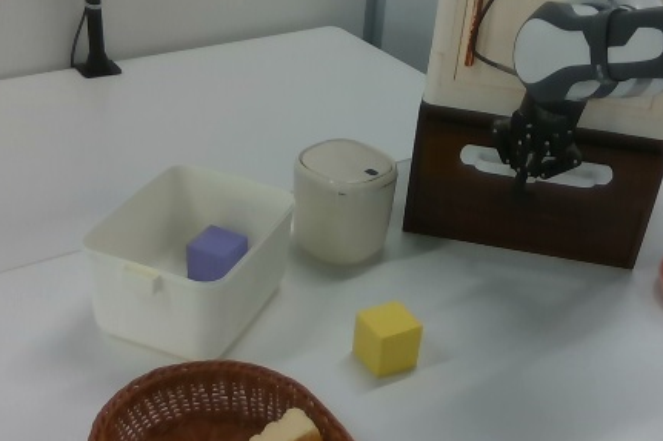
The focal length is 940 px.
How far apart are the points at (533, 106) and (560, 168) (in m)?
0.105
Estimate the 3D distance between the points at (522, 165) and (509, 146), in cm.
3.2
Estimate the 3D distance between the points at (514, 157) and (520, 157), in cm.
1.5
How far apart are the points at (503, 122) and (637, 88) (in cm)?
24.0
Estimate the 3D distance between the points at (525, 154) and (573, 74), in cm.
28.9
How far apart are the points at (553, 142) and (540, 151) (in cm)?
2.2
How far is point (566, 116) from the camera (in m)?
1.133
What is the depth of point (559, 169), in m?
1.208
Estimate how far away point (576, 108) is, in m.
1.129
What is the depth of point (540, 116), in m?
1.141
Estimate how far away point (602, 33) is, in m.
0.879
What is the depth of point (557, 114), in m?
1.132
